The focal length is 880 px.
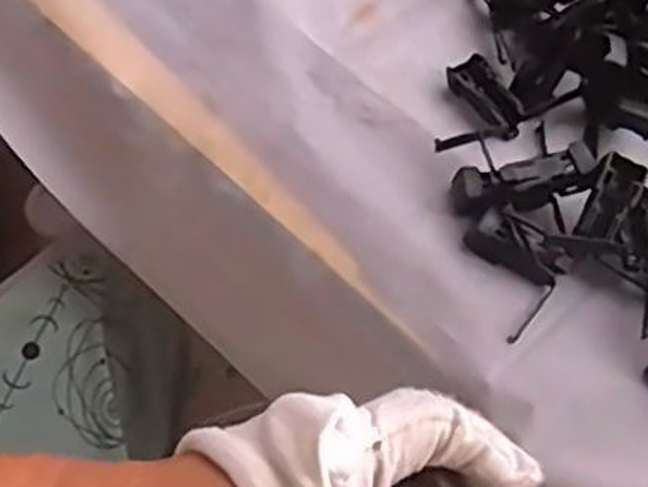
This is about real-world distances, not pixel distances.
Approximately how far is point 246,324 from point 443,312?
0.09 m

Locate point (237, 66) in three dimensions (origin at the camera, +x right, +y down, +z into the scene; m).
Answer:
(-0.043, -0.090, 0.459)

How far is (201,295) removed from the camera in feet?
1.40

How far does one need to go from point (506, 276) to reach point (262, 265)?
0.11 m

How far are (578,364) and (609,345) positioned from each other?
1.8 cm

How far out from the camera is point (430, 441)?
0.851ft

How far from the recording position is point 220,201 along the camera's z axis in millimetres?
431

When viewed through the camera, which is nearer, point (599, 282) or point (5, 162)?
point (599, 282)

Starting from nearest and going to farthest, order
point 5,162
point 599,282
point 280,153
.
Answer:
point 599,282
point 280,153
point 5,162

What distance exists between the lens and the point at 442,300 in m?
0.39

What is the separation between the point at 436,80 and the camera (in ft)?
1.49

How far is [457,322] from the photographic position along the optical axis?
0.38 metres

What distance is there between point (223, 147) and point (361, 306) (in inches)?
4.35

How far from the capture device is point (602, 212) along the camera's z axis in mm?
384

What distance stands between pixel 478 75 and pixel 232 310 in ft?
0.56

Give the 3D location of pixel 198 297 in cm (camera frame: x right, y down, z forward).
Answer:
(-5.9, 2.6, 42.8)

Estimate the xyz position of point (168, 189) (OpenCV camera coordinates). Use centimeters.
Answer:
(-7.6, -2.6, 44.5)

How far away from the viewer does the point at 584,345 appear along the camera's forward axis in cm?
37.5

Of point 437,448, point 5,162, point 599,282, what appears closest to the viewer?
point 437,448

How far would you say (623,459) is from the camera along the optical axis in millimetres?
347

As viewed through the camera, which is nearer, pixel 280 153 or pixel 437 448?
pixel 437 448

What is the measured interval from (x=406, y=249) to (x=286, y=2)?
0.552 ft
